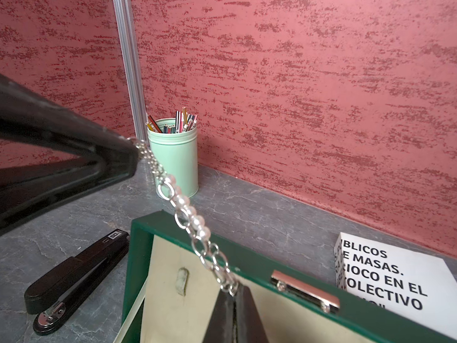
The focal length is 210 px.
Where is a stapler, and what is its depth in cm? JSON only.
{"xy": [54, 297], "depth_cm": 25.9}
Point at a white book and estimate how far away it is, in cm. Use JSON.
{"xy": [405, 280], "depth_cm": 30.9}
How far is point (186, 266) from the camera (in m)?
0.15
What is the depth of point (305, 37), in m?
0.41
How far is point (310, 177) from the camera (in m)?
0.52
